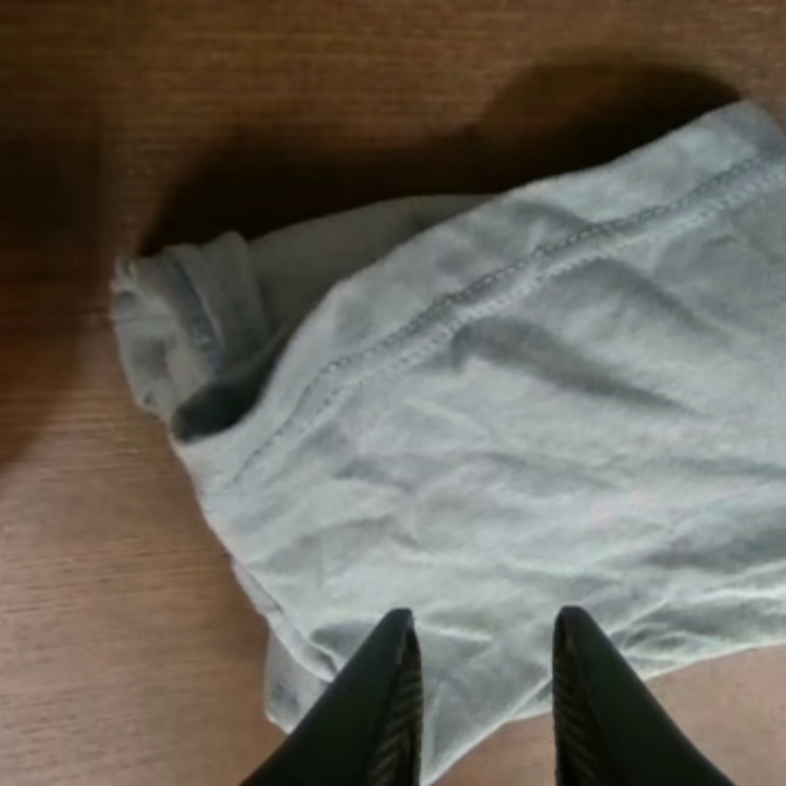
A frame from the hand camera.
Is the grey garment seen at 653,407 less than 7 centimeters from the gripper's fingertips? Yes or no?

no

